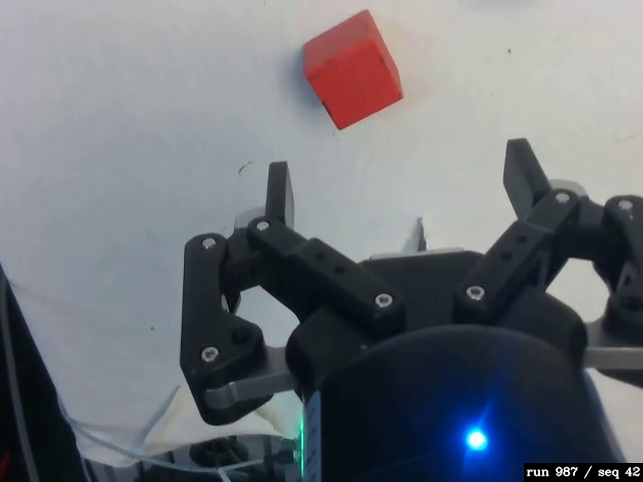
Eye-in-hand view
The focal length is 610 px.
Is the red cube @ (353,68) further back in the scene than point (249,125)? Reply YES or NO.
NO.

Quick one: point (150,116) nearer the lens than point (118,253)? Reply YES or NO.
YES.

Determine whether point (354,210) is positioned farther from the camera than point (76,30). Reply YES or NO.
YES.

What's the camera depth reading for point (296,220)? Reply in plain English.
From the lens, point (296,220) is about 0.528 m away.

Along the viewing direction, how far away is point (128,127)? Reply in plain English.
Seen from the camera, point (128,127) lies at a depth of 0.473 m.

